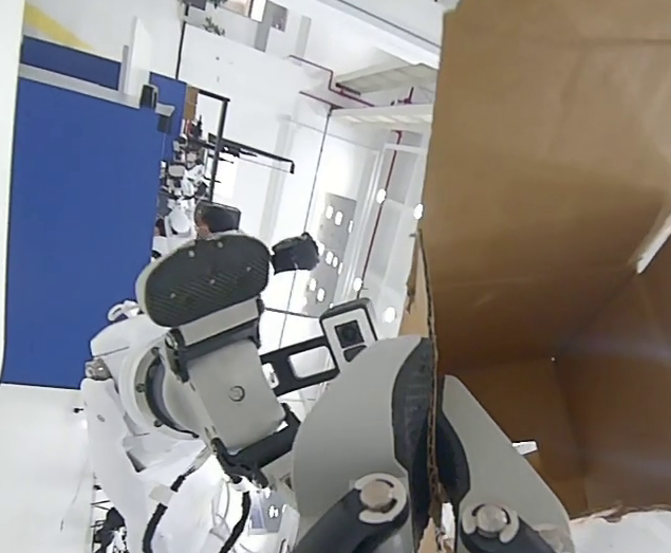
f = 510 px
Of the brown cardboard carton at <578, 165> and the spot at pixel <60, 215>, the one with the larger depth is the spot at pixel <60, 215>.
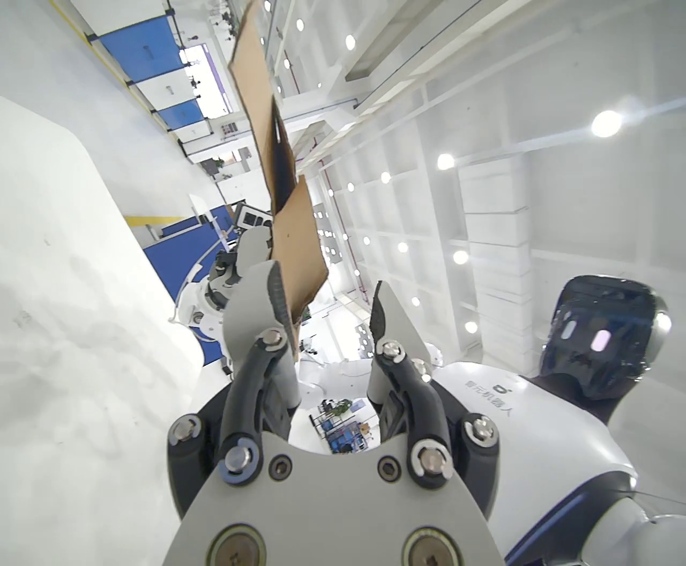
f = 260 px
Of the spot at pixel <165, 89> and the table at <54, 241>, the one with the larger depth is the spot at pixel <165, 89>.
